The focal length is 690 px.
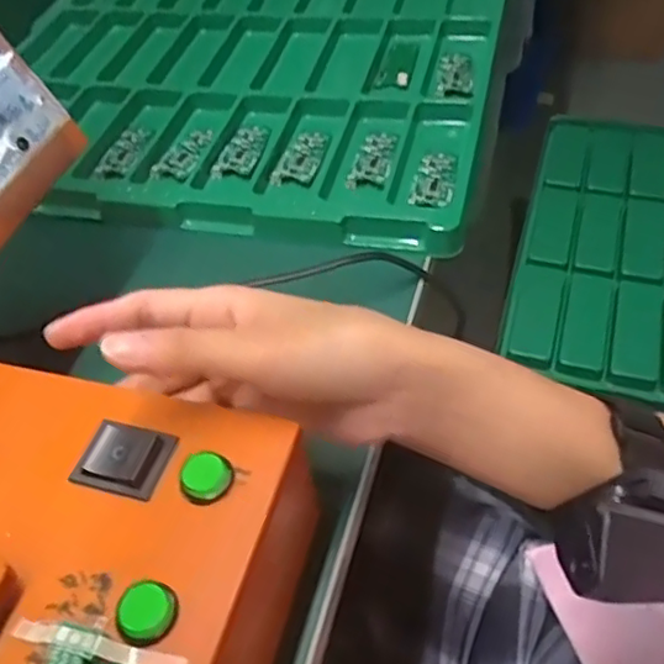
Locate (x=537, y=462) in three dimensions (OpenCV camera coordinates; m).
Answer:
(0.079, 0.050, 0.268)

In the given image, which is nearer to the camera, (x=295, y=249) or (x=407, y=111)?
(x=295, y=249)

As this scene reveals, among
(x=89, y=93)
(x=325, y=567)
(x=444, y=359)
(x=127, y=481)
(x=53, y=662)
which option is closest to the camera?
(x=53, y=662)

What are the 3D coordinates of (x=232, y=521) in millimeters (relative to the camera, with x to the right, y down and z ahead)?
(-32, 61, 223)

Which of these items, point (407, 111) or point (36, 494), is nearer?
point (36, 494)

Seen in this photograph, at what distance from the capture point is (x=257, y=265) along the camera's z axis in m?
0.43

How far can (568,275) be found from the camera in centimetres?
64.9

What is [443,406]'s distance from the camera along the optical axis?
0.835 ft

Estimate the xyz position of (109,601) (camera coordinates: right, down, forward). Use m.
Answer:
(-0.067, 0.081, 0.209)

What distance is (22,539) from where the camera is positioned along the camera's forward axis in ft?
0.74

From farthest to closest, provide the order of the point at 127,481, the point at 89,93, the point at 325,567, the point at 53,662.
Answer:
the point at 89,93
the point at 325,567
the point at 127,481
the point at 53,662

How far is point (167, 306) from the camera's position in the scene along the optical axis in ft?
0.89

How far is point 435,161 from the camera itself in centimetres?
44.3

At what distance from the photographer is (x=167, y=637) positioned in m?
0.20

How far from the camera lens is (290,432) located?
0.797ft

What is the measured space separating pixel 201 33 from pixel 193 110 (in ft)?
0.41

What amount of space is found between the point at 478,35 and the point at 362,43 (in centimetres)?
9.3

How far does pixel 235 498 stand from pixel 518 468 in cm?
11.3

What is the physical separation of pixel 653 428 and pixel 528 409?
0.06 meters

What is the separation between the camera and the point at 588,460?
26.8 centimetres

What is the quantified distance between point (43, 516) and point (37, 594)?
0.087 ft

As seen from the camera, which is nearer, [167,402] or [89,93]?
[167,402]

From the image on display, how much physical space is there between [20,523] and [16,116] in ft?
0.57
